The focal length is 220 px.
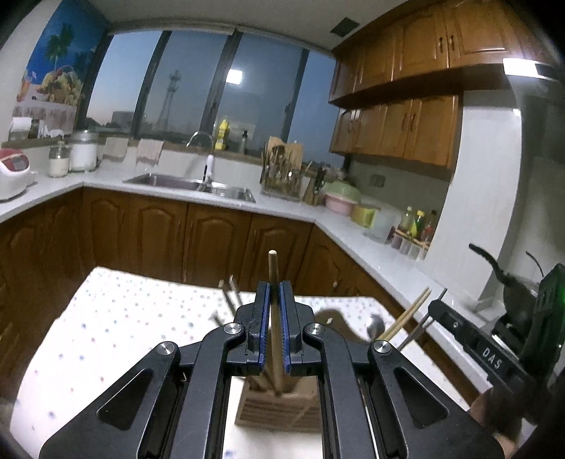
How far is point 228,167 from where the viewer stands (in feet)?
5.13

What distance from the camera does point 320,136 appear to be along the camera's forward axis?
1.77 m

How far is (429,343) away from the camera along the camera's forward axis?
405 millimetres

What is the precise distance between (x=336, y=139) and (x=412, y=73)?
971 mm

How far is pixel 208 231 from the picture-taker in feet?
3.79

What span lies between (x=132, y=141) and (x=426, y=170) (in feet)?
6.54

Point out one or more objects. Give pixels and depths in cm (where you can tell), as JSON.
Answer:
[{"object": "dotted tablecloth", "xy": [124, 318], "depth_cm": 30.9}, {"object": "wooden chopstick", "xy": [273, 272]}, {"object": "spoon", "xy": [374, 325], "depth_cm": 22.8}, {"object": "drying rack", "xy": [283, 173], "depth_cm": 147.3}, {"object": "sink", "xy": [191, 184], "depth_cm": 141.7}, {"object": "wooden utensil holder", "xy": [279, 406], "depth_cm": 17.2}]

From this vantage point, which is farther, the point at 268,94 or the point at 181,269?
the point at 268,94

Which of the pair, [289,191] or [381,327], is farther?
[289,191]

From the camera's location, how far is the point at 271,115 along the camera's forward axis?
1670 mm

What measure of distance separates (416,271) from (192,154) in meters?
1.59

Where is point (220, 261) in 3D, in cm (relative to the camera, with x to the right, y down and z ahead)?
(-29.8, 16.8, 123.0)

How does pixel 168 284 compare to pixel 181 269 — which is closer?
pixel 168 284

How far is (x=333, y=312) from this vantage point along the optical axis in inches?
8.23

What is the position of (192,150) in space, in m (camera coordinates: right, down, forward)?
(-0.589, -0.608, 1.475)

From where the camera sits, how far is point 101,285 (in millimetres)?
357

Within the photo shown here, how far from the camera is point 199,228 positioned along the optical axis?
114.3 cm

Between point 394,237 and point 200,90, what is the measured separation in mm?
1799
